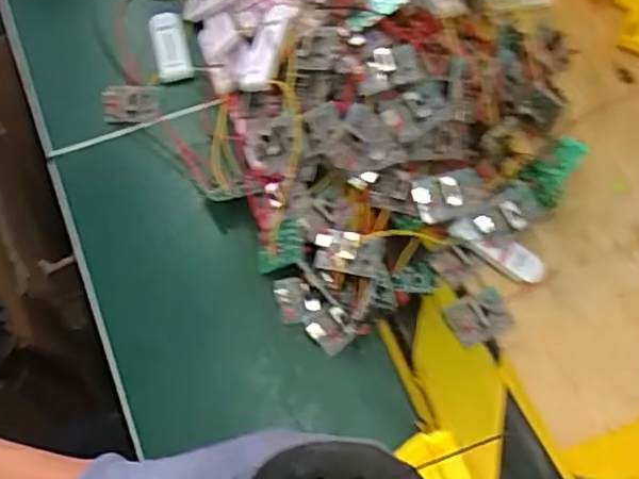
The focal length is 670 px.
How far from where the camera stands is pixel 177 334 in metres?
0.403

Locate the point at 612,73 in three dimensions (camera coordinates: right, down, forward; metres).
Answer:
(0.197, -0.112, 0.459)

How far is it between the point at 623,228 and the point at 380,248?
0.150 meters

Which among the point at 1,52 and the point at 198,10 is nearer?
the point at 198,10

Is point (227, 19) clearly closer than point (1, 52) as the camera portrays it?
Yes

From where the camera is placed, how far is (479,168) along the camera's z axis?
1.309 ft

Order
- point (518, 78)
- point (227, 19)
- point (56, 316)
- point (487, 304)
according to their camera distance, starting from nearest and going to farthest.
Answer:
point (487, 304)
point (518, 78)
point (227, 19)
point (56, 316)

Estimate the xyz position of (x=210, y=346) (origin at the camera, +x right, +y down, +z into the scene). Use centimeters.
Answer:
(-6.5, 6.4, 39.9)

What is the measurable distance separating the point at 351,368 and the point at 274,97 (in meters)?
0.171

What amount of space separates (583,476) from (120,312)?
0.911 feet

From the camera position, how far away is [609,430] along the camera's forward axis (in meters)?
0.363

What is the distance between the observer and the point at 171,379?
392 millimetres

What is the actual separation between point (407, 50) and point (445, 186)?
8.1 cm

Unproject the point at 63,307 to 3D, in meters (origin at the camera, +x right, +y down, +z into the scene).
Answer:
(-0.271, 0.071, 0.700)

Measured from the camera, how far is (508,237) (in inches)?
15.49

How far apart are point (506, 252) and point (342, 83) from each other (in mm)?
139

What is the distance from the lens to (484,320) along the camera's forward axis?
1.241ft

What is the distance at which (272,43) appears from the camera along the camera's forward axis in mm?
402

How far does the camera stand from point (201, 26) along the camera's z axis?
0.482 metres

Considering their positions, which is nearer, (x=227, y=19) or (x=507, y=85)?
(x=507, y=85)

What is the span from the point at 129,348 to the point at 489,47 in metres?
0.293

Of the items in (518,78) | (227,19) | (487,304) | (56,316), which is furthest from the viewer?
(56,316)

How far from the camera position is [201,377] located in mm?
393
